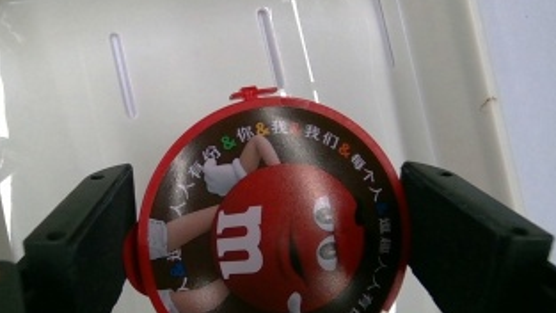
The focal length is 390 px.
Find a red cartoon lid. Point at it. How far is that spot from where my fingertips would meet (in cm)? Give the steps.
Where the fingertips would meet: pixel (264, 182), depth ≈ 11.2 cm
Red cartoon lid: pixel (267, 249), depth ≈ 7.5 cm
Ahead = object depth - fingertip depth = 7.5 - 11.2 = -3.7 cm
Right of the fingertips ≈ -0.2 cm
Down from the fingertips ≈ 1.1 cm
Distance = √(ahead² + right² + down²) = √((-3.7)² + (-0.2)² + 1.1²) = 3.9 cm
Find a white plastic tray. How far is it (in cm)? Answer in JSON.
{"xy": [50, 56], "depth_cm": 15.4}
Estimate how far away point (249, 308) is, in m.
0.075
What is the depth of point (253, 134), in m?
0.075
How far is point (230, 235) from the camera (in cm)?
7.5
